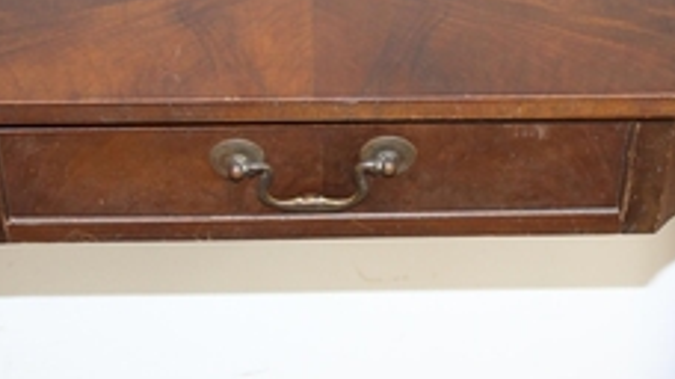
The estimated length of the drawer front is 0.37 metres.
